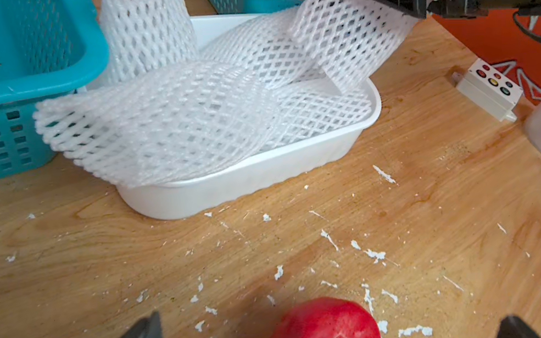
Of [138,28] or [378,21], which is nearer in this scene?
[138,28]

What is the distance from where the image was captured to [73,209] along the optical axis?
0.956 ft

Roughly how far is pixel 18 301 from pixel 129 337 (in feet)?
0.649

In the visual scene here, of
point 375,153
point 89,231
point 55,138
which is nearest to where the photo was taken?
point 55,138

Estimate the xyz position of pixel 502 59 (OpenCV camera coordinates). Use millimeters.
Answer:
(453, -199, 643)

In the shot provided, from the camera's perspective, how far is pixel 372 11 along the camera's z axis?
0.279 m

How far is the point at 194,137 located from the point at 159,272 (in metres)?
0.106

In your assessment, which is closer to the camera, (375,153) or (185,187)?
(185,187)

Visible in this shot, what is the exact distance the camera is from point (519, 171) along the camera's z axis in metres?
0.432

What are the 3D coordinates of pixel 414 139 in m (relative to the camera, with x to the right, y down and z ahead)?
(0.174, -0.034, 0.422)

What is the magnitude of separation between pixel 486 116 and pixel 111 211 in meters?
0.479

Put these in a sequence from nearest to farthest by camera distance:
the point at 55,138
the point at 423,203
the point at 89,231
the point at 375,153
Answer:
the point at 55,138 < the point at 89,231 < the point at 423,203 < the point at 375,153

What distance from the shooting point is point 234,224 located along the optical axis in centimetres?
30.9

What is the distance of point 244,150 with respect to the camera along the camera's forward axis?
24.9 cm

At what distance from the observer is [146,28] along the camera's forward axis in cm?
24.7

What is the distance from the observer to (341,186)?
1.170 feet

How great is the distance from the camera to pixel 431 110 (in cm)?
46.7

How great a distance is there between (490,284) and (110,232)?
320 mm

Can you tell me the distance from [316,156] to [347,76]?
0.071 metres

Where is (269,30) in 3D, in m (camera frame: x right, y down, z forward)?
(0.001, -0.111, 0.308)

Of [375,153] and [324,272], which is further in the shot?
[375,153]

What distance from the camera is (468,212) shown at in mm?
372

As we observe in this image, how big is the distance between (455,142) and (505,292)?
0.595 ft
